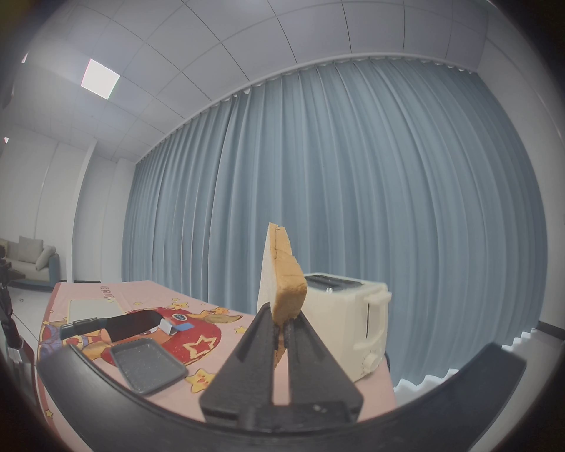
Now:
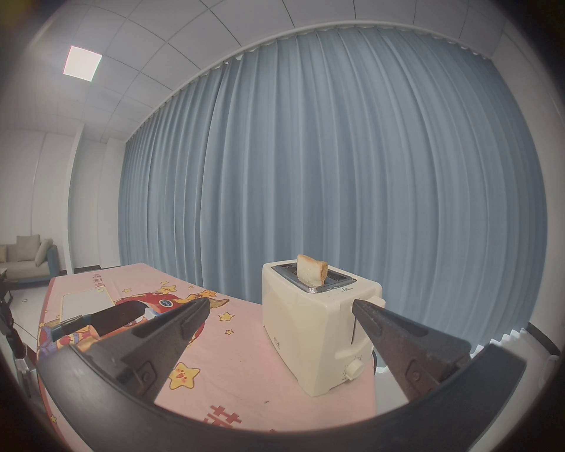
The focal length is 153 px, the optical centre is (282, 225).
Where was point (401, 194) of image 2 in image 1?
[400, 214]
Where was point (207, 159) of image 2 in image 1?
[217, 185]
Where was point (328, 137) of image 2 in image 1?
[331, 165]
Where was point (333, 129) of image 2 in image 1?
[335, 158]
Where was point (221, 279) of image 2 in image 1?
[227, 300]
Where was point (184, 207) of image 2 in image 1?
[193, 230]
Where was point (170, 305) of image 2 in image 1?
[184, 318]
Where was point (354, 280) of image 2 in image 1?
[362, 283]
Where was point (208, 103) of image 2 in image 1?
[219, 133]
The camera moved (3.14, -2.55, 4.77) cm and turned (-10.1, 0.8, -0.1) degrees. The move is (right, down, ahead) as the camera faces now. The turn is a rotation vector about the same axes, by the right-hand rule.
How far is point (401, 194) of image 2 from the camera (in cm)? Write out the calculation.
In image 1: (400, 214)
Lens distortion: too large to triangulate
Depth by eye ≈ 68.7 cm
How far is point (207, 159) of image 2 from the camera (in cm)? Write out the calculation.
In image 1: (217, 185)
Lens distortion: too large to triangulate
Depth by eye ≈ 110.6 cm
